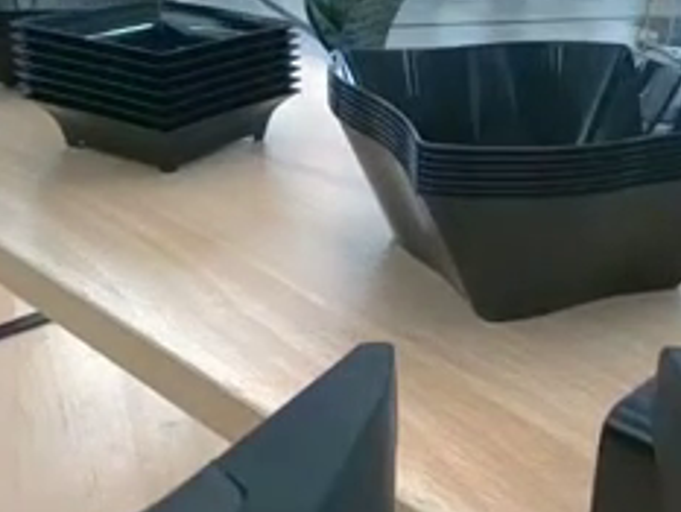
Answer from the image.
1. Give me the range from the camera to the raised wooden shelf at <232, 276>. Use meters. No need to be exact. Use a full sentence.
The camera sees the raised wooden shelf at <232, 276> at a depth of 0.23 m.
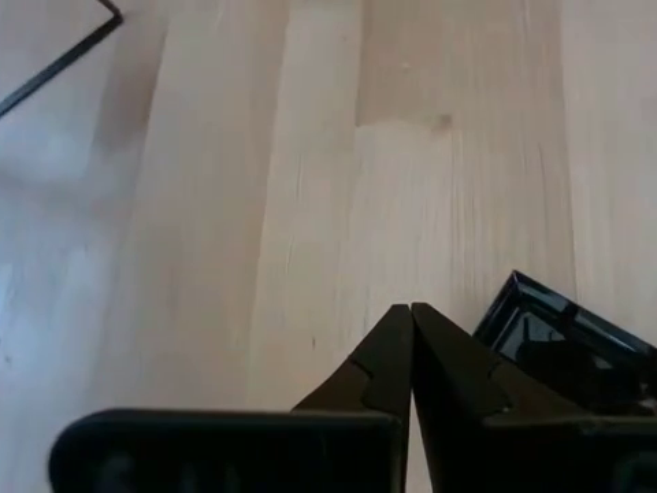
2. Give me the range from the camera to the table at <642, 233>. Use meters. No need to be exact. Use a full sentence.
The camera sees the table at <642, 233> at a depth of 0.15 m.
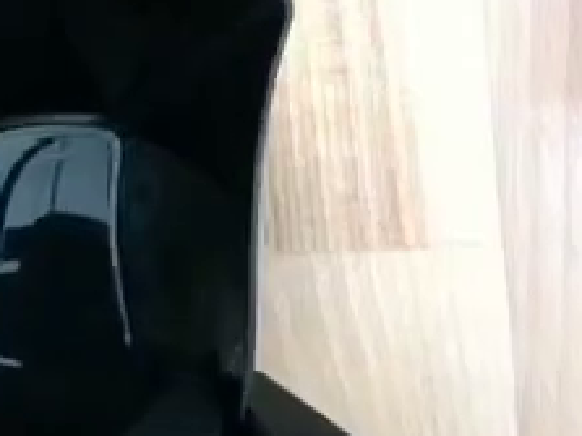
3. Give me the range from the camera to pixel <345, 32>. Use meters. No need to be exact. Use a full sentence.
The camera sees pixel <345, 32> at a depth of 0.14 m.
